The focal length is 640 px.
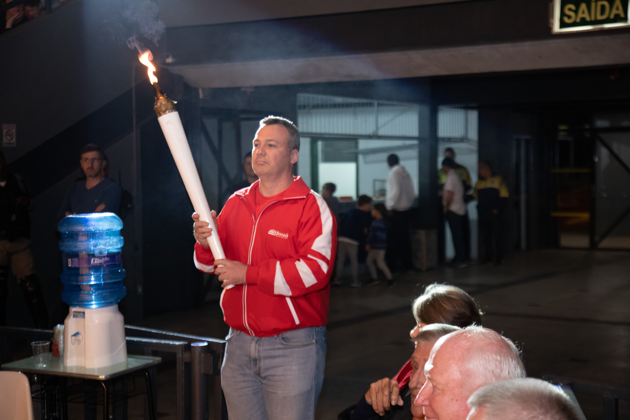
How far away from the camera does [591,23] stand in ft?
16.5

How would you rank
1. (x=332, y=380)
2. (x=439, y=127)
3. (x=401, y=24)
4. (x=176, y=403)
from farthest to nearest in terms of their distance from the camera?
(x=439, y=127), (x=401, y=24), (x=332, y=380), (x=176, y=403)

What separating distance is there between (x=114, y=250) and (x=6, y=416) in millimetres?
1209

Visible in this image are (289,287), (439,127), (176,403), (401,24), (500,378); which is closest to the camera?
(500,378)

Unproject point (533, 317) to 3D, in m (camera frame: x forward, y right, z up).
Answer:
(6.82, 2.33, -1.14)

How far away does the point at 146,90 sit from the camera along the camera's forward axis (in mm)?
6891

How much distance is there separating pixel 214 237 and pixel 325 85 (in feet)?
24.9

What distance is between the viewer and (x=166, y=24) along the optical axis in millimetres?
6645

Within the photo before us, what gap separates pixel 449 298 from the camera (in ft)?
7.54

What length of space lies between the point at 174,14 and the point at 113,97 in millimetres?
1097

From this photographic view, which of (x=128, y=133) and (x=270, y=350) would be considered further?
(x=128, y=133)

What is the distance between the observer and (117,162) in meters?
6.74

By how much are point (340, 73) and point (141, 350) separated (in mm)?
3182

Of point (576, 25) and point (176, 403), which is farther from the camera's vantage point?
point (576, 25)

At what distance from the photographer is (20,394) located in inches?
92.4

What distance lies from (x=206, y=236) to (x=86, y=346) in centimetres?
97

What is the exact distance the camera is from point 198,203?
2.30 metres

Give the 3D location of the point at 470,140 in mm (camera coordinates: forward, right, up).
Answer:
(12570, 3054, 1359)

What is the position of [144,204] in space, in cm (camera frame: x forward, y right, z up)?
(692, -184, 6)

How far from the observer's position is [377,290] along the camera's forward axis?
28.6ft

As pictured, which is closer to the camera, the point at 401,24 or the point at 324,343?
the point at 324,343

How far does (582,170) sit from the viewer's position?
12.9 metres

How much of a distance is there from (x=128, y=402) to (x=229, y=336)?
230cm
